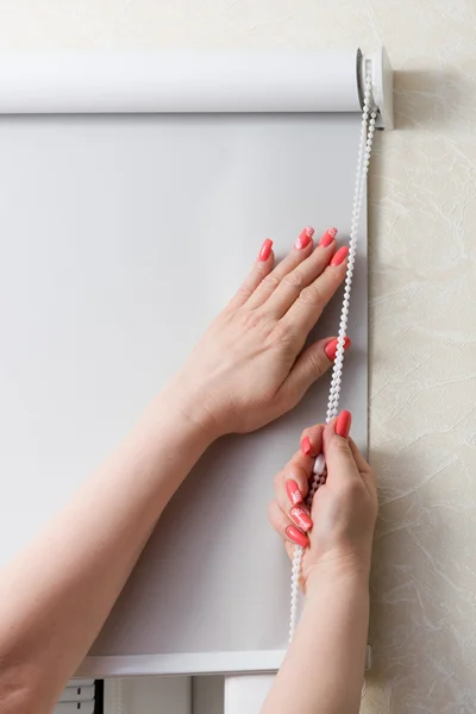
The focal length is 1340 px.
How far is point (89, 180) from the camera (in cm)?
108.1
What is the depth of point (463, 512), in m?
1.021
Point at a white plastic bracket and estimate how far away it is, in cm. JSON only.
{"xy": [380, 85], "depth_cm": 102.2}
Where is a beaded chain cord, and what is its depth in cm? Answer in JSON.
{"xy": [342, 325], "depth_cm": 103.3}
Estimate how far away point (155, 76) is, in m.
1.037
